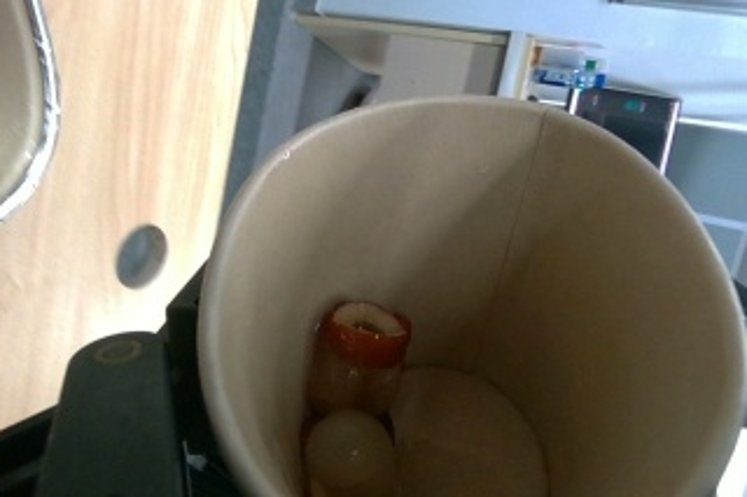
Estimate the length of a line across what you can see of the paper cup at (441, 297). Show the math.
Real size ≈ 7.3 cm
Opposite edges: (201, 297), (736, 297)
Apparent size = 736 - 201 = 535 px
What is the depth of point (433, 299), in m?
0.140
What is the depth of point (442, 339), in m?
0.151
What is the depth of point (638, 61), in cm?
139.0
